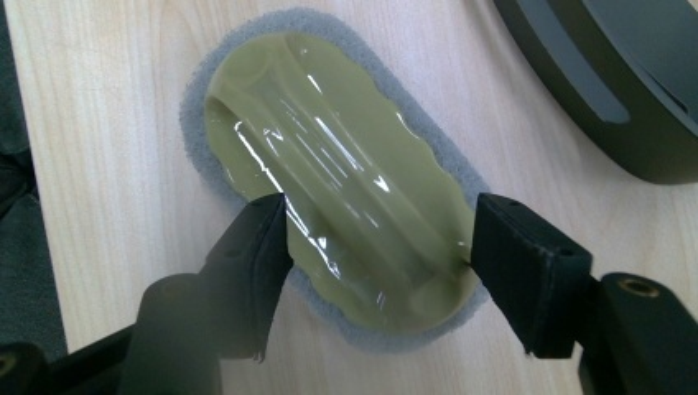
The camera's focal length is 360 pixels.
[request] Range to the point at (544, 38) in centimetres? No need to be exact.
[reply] 14
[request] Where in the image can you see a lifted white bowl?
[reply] not in frame
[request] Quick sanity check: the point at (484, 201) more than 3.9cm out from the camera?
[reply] yes
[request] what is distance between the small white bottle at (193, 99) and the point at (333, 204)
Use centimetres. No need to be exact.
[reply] not found
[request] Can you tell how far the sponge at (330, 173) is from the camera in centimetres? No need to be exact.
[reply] 10
